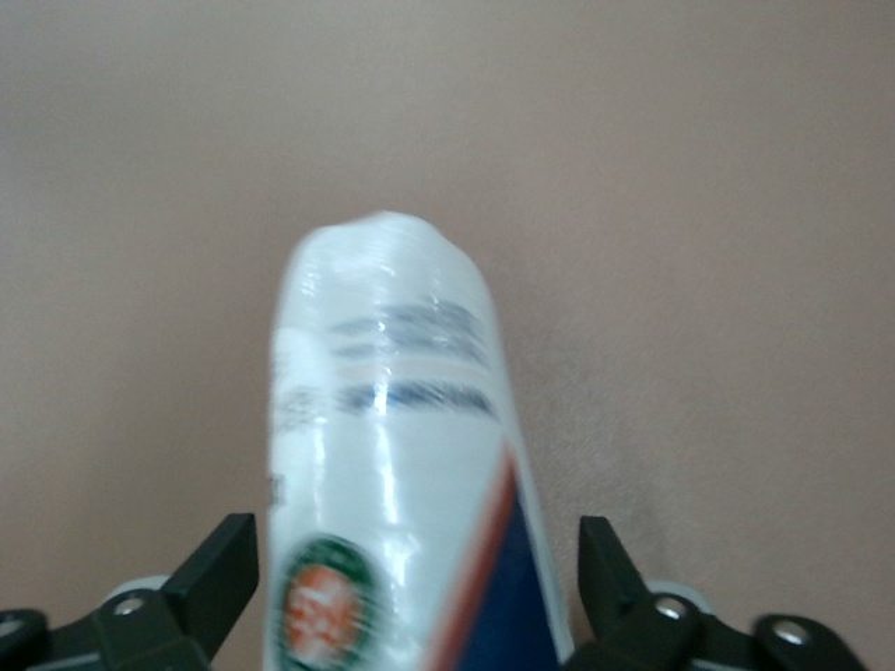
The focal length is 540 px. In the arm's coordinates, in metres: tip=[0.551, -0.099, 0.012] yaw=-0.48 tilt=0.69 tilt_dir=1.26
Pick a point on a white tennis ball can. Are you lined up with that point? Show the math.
White tennis ball can: pixel (399, 474)
Spot straight below the gripper: (417, 546)
Offset right in the picture: about 0.009 m, ignoring height (the point only appears left of the landing spot because of the viewpoint)
Offset up in the picture: about 0.000 m
Picture right, in the arm's axes = (cos(yaw), sin(yaw)) = (cos(-0.48), sin(-0.48)) = (0.887, -0.462)
Picture up, in the arm's axes = (-sin(yaw), cos(yaw)) = (0.462, 0.887)
Move = offset right * picture right + offset up * picture up = 0.009 * (0.887, -0.462) + 0.000 * (0.462, 0.887) = (0.008, -0.004) m
New position = tip + move = (0.551, -0.099) + (0.008, -0.004) = (0.559, -0.103) m
Length of the move = sqrt(0.008^2 + (-0.004)^2) = 0.009 m
Lined up (within 0.02 m)? 0.009 < 0.02, so yes
